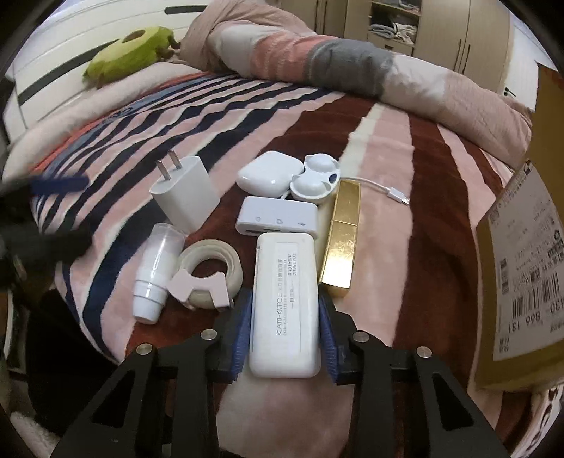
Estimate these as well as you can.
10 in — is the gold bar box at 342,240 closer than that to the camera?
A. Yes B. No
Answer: A
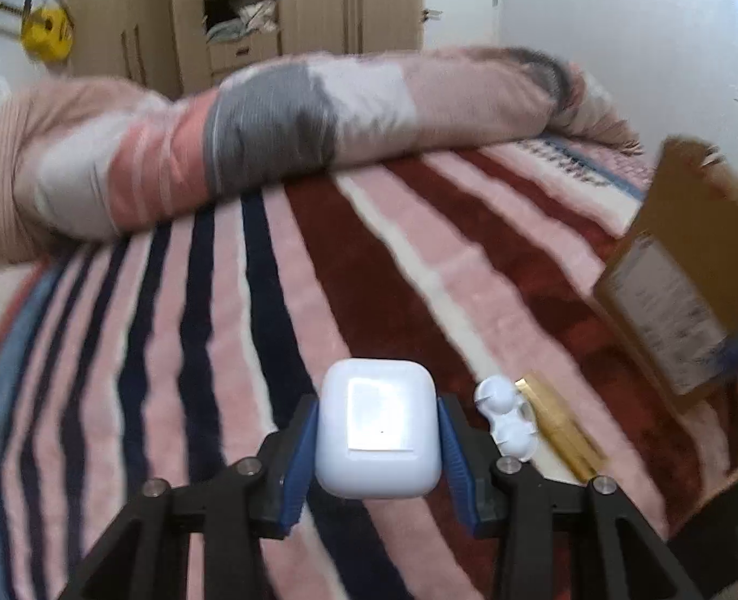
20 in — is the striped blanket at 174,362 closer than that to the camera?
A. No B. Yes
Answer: B
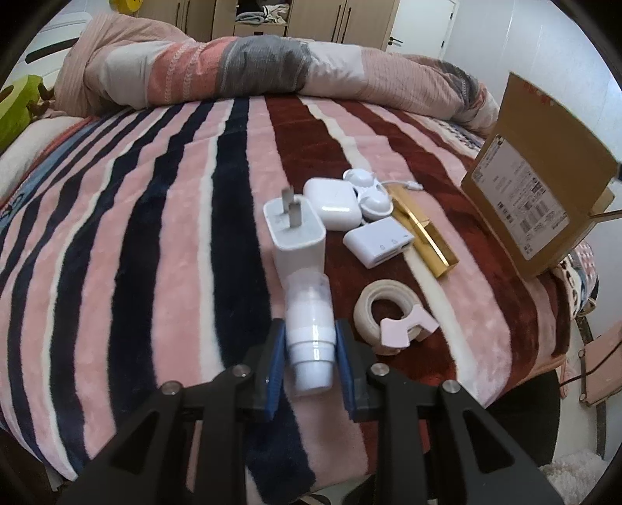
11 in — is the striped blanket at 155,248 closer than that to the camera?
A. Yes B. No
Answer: A
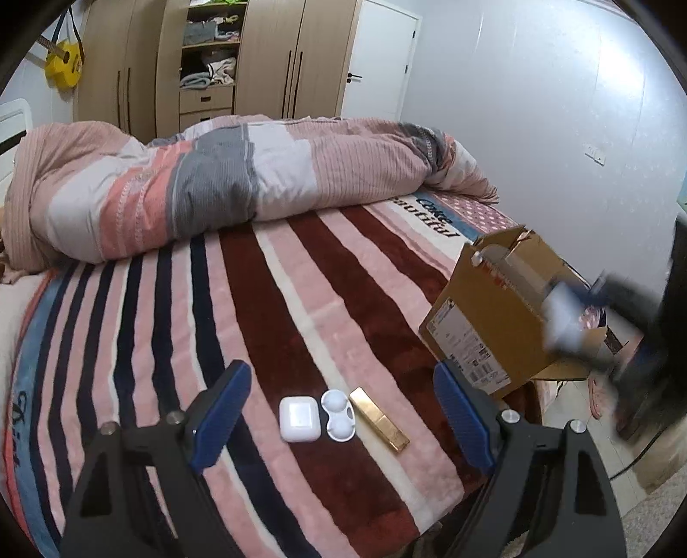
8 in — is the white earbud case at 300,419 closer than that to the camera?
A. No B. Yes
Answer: A
